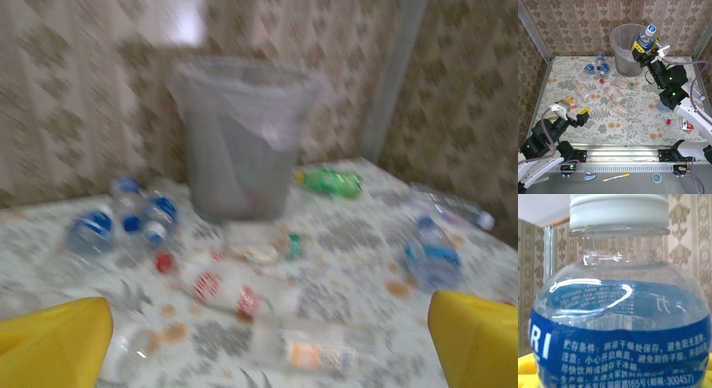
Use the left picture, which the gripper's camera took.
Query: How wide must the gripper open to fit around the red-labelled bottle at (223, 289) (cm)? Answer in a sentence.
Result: To grasp the red-labelled bottle at (223, 289), the gripper must open about 7.2 cm.
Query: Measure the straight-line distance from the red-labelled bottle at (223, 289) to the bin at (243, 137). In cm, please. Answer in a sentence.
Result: A string stretched from the red-labelled bottle at (223, 289) to the bin at (243, 137) would measure 24.0 cm.
